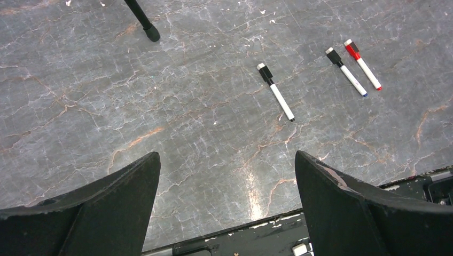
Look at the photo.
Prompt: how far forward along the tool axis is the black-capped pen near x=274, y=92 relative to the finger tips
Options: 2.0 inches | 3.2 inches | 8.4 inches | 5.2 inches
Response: 8.4 inches

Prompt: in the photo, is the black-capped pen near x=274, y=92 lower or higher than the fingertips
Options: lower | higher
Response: higher

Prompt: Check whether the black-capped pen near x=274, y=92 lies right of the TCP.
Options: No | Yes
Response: Yes

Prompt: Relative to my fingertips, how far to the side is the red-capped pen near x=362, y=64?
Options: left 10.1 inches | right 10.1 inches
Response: right 10.1 inches

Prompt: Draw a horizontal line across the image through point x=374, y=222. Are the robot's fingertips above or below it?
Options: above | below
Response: above

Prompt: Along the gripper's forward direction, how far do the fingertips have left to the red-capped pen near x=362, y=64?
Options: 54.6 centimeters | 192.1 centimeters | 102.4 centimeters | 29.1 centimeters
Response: 29.1 centimeters

